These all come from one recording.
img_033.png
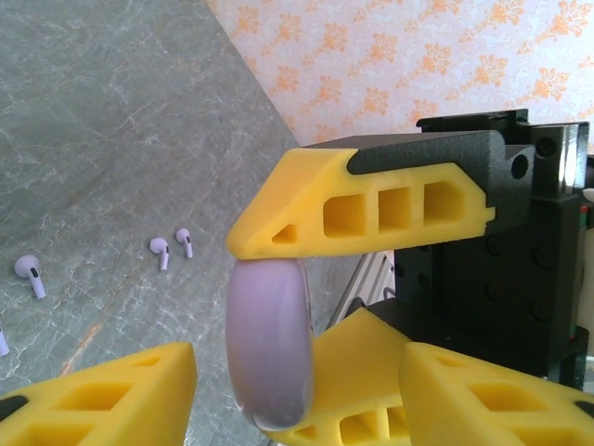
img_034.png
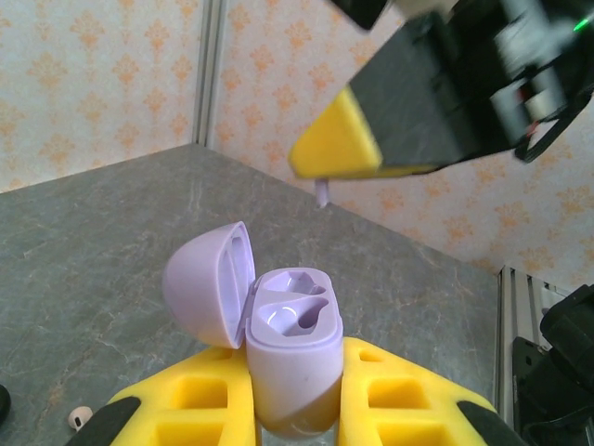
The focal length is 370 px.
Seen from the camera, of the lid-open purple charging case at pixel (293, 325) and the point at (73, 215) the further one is the point at (73, 215).
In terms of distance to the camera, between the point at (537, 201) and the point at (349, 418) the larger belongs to the point at (537, 201).
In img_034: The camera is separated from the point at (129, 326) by 385 mm.
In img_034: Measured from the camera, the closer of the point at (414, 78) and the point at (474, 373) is the point at (414, 78).
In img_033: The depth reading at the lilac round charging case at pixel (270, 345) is 79 mm.
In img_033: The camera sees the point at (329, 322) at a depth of 532 mm.
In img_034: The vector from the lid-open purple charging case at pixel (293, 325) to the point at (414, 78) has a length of 115 mm.
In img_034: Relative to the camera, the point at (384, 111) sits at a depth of 145 mm.
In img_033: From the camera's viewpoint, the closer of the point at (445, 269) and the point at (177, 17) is the point at (445, 269).
